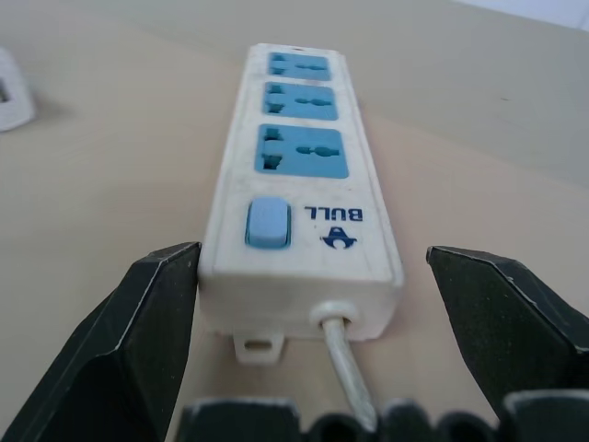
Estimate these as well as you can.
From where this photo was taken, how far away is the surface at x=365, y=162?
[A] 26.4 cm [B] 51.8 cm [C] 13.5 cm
[C]
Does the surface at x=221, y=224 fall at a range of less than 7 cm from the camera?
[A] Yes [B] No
[B]
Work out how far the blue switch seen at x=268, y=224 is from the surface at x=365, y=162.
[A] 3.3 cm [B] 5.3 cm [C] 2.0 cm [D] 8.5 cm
[B]
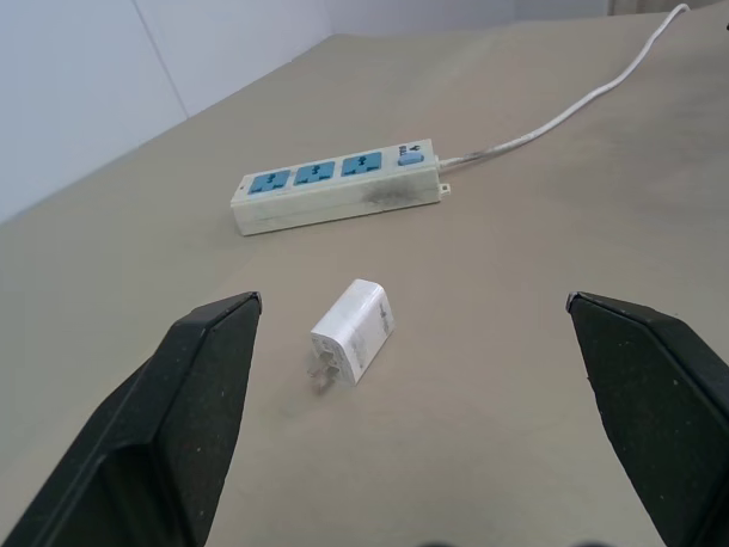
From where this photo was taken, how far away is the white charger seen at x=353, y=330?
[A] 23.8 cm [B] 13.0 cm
[A]
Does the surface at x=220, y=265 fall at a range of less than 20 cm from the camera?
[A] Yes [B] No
[B]
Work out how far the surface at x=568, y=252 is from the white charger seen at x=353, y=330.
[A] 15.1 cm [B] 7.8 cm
[A]
